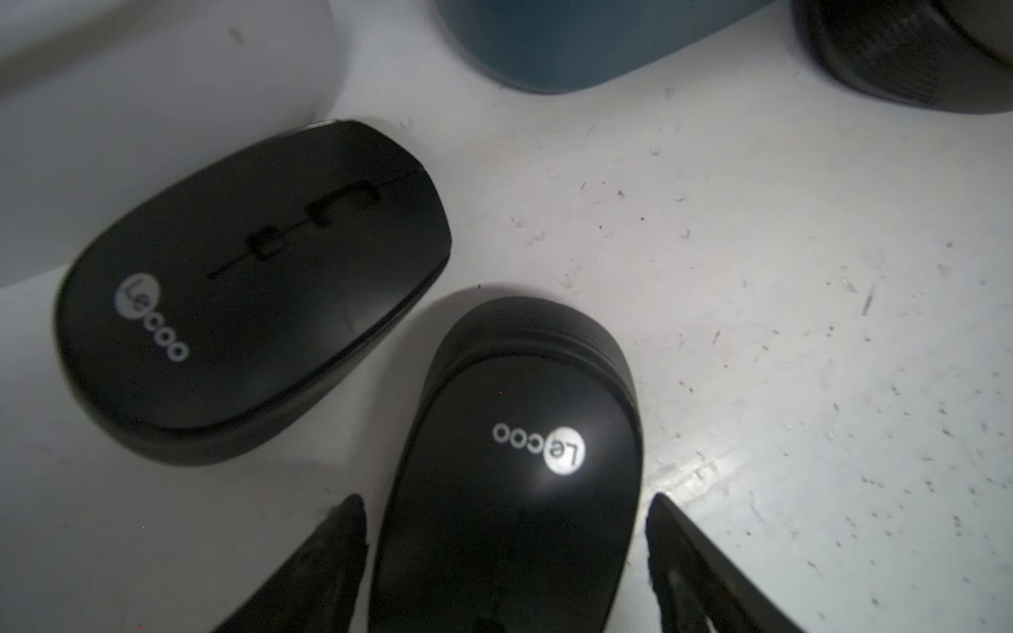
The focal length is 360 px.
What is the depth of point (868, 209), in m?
0.126
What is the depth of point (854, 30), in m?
0.115
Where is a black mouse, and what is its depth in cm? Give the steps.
Pixel: (521, 466)
Edges: (401, 455), (638, 498)
Size in the image = √((638 − 401)² + (498 − 455)²) = 241 px
Real size ≈ 5.4 cm
Depth = focal length × real size ÷ size in the image = 360 × 5.4 ÷ 241 = 8.1 cm
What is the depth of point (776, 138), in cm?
12.7
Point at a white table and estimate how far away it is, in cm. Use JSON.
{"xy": [795, 329], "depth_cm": 11.8}
